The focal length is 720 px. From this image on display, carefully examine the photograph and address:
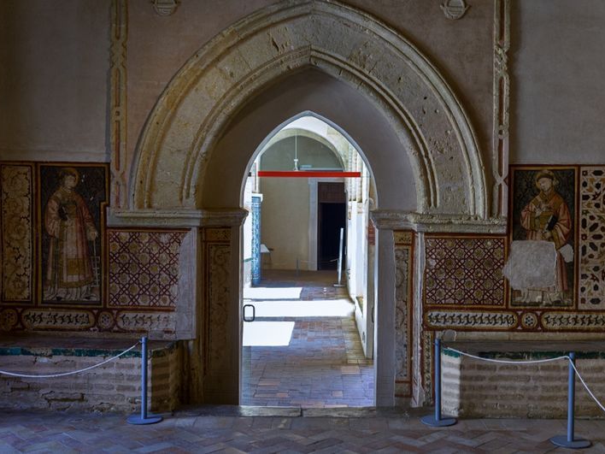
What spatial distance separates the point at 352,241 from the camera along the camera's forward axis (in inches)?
606

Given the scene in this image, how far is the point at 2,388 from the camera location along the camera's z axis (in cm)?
634

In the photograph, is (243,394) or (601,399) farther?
(243,394)

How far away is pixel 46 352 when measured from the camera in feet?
20.6

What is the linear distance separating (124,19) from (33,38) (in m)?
0.87

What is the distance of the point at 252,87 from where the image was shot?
6.66 m

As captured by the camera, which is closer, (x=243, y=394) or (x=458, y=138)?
(x=458, y=138)

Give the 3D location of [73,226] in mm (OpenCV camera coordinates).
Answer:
(-2115, -8, 6722)

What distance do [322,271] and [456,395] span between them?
49.2ft

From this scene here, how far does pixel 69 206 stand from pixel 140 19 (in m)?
1.84

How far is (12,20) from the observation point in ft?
22.0

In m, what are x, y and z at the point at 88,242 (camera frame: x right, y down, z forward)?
(-1.98, 0.14, 6.73)

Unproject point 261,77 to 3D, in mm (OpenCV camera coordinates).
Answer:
(-380, -1371, 6647)

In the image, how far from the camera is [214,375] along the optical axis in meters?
7.08

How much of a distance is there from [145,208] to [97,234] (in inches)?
20.8

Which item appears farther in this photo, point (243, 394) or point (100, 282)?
point (243, 394)

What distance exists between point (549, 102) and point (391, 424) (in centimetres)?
319

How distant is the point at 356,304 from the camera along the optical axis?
42.4 feet

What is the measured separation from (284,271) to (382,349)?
46.1 ft

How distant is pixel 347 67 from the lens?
661cm

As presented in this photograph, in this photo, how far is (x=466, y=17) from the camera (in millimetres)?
6544
